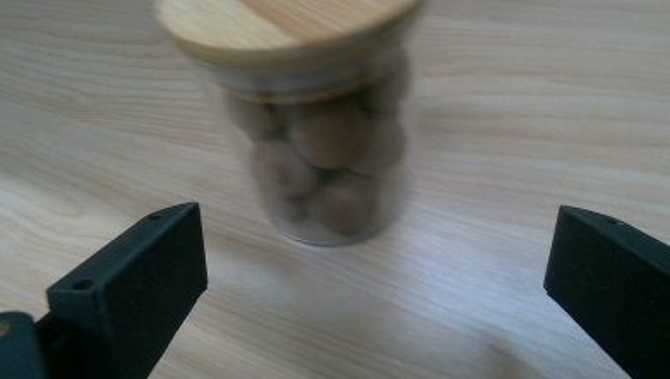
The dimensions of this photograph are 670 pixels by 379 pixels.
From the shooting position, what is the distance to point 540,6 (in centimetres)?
24.4

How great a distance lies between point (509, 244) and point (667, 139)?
0.328 feet

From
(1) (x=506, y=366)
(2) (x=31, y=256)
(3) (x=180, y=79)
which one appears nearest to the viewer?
(1) (x=506, y=366)

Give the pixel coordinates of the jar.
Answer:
[317, 139]

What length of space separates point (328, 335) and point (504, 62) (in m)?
0.183

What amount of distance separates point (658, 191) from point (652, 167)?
14mm

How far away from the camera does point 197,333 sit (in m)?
0.137

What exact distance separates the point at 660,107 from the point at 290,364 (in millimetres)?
212

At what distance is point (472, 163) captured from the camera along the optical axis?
0.174 metres

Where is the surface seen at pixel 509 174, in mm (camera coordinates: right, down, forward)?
(80, -7, 168)

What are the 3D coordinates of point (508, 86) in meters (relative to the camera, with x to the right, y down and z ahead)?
(0.096, -0.057, 0.203)

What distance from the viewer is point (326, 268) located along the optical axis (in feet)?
0.483

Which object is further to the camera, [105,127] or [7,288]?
[105,127]

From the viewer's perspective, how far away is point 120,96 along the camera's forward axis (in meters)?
0.232

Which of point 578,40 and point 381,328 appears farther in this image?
point 578,40

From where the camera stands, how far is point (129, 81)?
241mm

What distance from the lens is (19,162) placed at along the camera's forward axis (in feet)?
0.677

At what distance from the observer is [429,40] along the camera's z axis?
0.236 m
